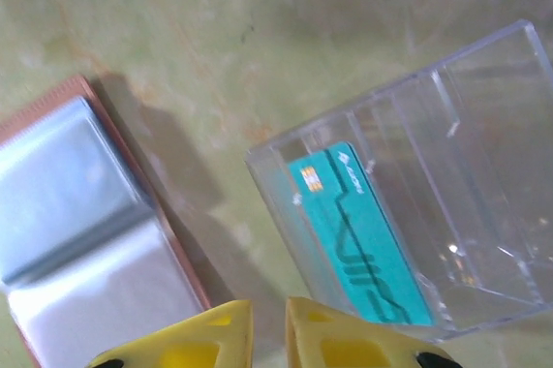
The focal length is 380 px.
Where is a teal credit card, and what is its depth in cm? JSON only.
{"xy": [342, 207], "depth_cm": 16.5}
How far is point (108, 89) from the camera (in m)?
0.204
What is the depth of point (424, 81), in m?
0.193
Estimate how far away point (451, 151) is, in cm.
19.5
